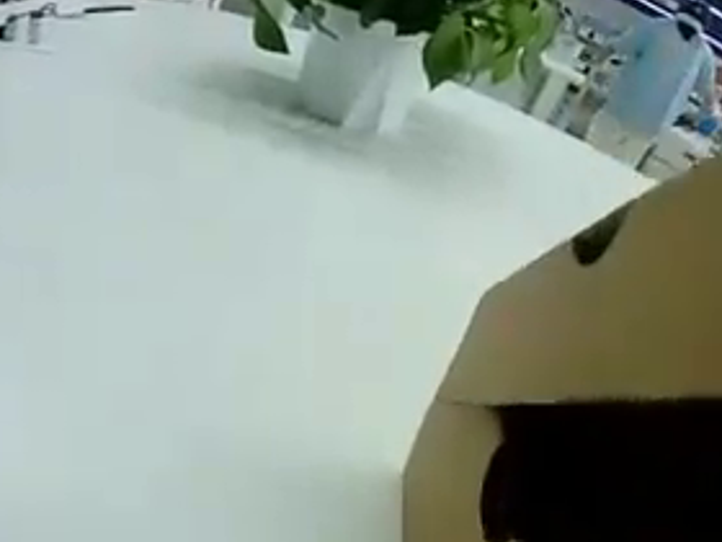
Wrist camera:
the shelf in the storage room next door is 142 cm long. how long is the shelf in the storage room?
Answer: the shelf is 142 cm long.
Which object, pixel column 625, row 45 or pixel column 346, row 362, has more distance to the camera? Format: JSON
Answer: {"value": "pixel column 625, row 45"}
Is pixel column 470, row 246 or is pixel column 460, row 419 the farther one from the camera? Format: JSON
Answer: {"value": "pixel column 470, row 246"}
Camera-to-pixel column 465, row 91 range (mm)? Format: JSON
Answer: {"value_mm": 1022}
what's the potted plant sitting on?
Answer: the potted plant is on the white table.
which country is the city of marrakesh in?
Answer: morocco
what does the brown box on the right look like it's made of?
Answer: cardboard
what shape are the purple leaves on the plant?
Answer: the leaves are green, not purple
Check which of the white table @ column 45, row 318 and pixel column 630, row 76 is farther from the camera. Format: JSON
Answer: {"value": "pixel column 630, row 76"}
